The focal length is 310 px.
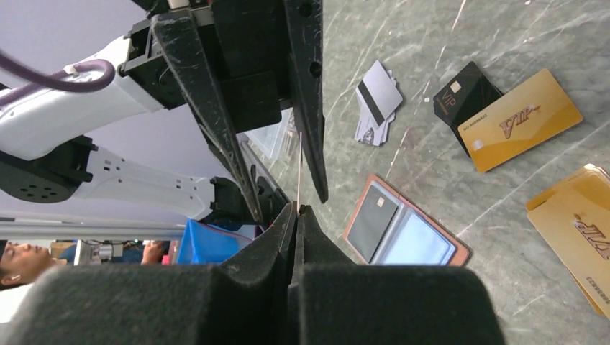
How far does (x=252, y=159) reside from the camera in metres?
0.79

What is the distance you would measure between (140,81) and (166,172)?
9.78 inches

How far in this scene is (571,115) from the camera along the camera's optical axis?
23.5 centimetres

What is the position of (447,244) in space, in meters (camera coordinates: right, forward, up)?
(0.132, 0.302, -0.071)

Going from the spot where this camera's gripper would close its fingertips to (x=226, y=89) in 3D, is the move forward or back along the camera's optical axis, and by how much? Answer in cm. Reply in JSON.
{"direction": "forward", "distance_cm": 5.3}

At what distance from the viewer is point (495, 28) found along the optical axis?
298 mm

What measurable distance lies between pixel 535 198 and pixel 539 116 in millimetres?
67

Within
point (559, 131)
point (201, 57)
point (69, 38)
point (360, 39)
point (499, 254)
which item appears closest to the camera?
point (201, 57)

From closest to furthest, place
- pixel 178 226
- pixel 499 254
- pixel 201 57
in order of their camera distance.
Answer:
pixel 201 57 → pixel 499 254 → pixel 178 226

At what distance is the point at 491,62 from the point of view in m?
0.30

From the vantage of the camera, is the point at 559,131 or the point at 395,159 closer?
the point at 559,131

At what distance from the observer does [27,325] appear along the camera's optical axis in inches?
1.16

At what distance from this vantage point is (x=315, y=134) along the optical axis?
0.19m

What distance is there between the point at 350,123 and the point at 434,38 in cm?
16.2

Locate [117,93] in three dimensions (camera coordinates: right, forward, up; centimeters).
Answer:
(-17.8, 28.5, 7.1)

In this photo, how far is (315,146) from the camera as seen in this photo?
191mm

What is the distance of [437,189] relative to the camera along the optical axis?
329 mm

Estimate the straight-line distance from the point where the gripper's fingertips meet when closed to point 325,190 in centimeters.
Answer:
5.0

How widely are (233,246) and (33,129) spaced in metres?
0.53

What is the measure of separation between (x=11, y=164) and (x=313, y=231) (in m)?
0.39

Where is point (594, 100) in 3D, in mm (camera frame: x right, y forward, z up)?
(208, 227, 51)

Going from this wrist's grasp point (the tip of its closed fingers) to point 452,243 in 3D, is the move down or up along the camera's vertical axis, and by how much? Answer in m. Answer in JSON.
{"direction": "down", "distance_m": 0.052}

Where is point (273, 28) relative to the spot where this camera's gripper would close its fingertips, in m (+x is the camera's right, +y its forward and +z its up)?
(-0.016, 0.035, 0.103)

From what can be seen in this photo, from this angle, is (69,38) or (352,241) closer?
(352,241)

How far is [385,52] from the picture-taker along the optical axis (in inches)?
16.70

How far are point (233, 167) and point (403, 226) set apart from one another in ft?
0.77
